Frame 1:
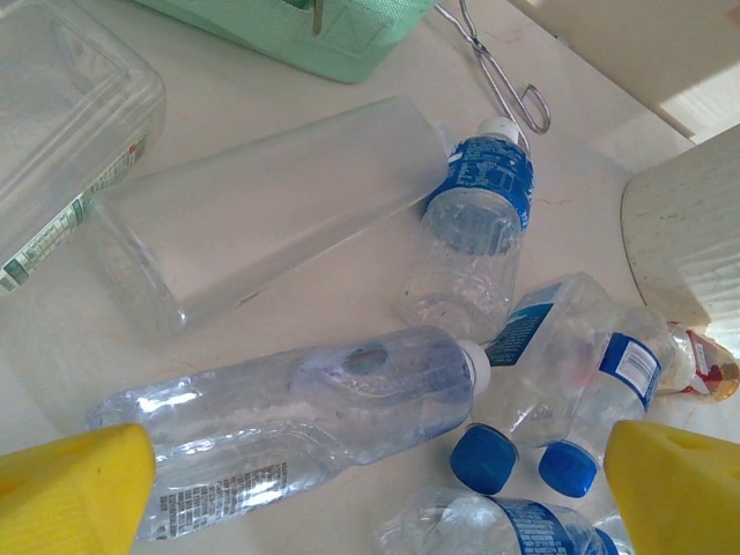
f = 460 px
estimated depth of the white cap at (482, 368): 24.0 cm.
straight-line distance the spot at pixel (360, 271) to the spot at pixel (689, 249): 33.2 cm.
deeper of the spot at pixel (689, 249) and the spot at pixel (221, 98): The spot at pixel (689, 249).
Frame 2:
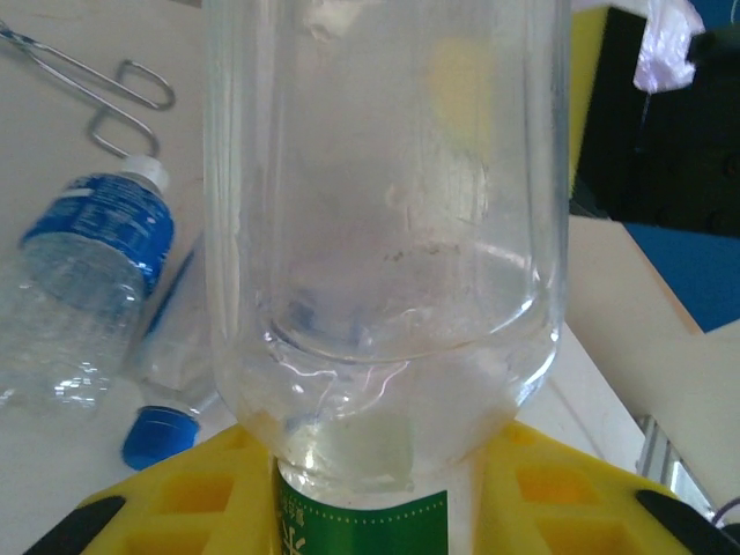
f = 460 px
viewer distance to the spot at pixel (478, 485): 6.7 cm.
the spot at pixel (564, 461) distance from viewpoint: 7.2 cm.
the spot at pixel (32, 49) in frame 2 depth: 32.4 cm.
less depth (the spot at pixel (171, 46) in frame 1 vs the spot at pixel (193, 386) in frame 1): The spot at pixel (193, 386) in frame 1.
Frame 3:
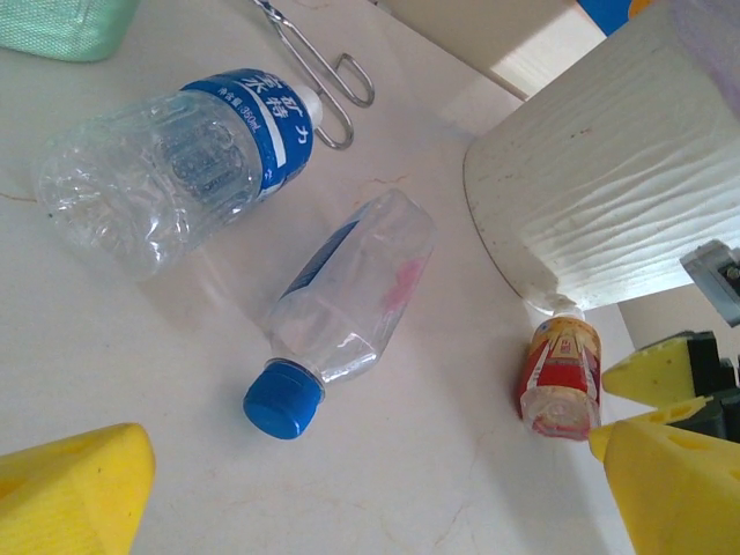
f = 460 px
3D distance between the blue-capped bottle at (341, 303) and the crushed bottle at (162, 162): 9.9 cm.
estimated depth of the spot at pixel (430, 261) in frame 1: 24.2 cm.
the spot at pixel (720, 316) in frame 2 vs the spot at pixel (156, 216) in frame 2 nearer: The spot at pixel (156, 216) in frame 2.
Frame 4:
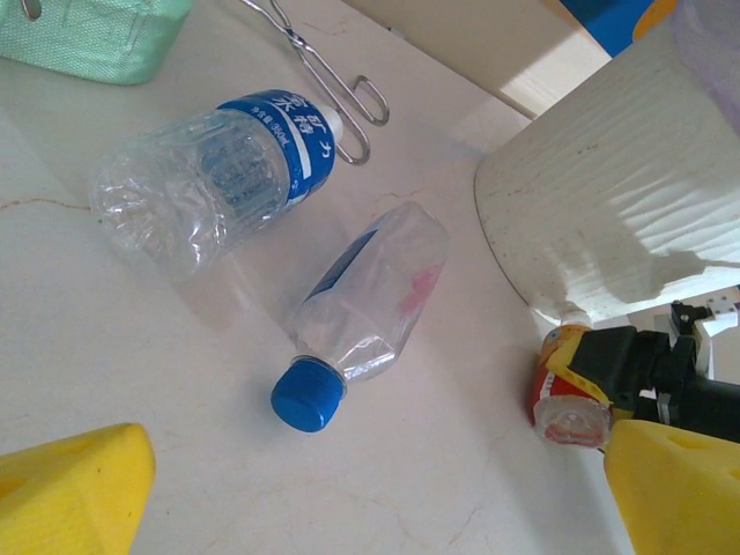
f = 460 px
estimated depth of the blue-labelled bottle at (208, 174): 18.7 cm.
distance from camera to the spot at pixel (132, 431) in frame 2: 21.0 cm.
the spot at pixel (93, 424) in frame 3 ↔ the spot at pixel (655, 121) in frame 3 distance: 38.6 cm.
